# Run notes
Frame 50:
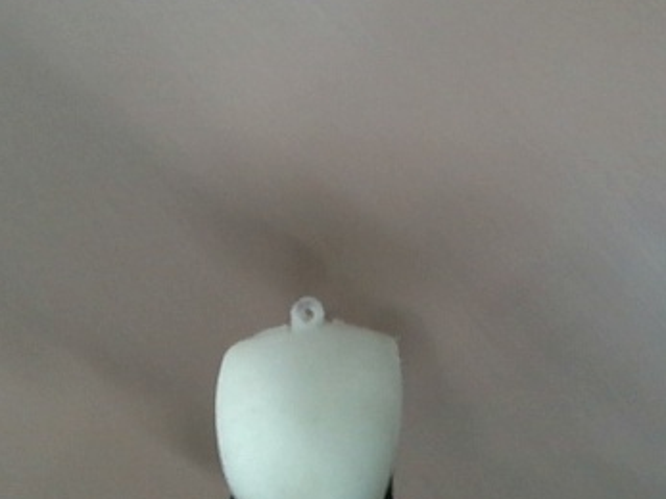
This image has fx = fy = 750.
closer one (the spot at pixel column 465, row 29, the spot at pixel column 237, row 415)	The spot at pixel column 237, row 415.
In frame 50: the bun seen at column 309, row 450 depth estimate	12 cm.
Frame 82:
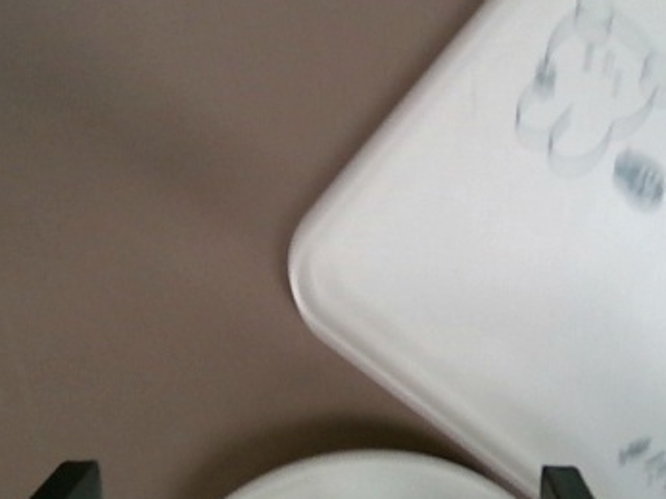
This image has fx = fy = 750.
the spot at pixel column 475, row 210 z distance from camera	31 cm.
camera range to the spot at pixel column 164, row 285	32 cm.
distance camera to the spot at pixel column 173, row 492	34 cm.
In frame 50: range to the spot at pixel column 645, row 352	17 cm.
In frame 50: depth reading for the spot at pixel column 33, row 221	17 cm.
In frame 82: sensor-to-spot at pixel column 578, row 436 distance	34 cm.
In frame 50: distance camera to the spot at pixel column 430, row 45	16 cm.
